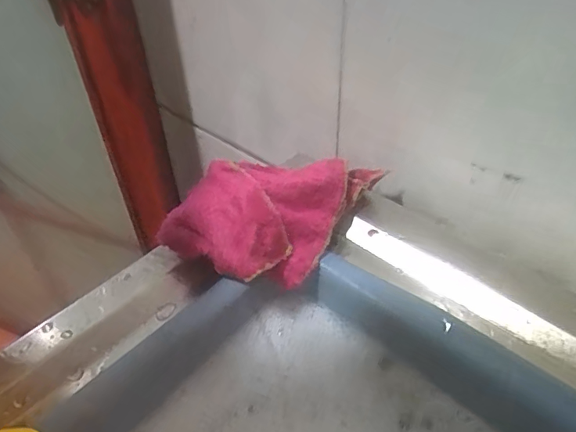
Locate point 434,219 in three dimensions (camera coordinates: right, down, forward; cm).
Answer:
(12.0, 0.3, 37.4)

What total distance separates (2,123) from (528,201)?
664mm

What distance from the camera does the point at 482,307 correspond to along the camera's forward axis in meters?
0.310

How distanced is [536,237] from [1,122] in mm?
675

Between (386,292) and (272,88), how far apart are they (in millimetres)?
223

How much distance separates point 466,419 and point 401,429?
1.64 inches

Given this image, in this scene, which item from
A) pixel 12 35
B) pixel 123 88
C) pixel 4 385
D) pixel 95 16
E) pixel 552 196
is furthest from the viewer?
pixel 12 35

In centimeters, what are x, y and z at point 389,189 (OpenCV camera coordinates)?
(8.9, -2.3, 40.0)

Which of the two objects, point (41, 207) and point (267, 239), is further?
point (41, 207)

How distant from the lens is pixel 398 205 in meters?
0.378

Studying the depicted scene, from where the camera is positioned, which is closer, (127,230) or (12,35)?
(12,35)

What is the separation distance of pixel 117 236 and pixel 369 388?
0.511 metres

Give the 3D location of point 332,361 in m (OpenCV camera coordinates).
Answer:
(0.031, 0.103, 0.325)

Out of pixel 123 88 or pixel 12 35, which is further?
pixel 12 35

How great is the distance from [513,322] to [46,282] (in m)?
0.862

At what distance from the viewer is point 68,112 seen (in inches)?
22.60

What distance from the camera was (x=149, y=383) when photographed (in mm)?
317

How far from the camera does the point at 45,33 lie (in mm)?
516

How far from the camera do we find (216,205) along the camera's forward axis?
31.2cm

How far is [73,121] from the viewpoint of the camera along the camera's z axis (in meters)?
0.583

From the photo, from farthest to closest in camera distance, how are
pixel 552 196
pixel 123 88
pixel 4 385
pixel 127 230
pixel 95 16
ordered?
1. pixel 127 230
2. pixel 123 88
3. pixel 95 16
4. pixel 552 196
5. pixel 4 385

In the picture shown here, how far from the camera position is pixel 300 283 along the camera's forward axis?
0.332m

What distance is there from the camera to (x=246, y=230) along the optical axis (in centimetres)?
30.1
